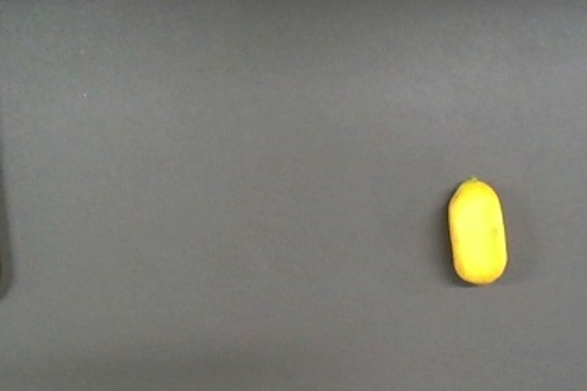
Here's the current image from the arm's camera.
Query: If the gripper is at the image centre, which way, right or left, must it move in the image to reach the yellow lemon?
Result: Right.
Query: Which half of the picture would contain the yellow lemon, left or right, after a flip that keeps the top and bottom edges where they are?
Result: Left.
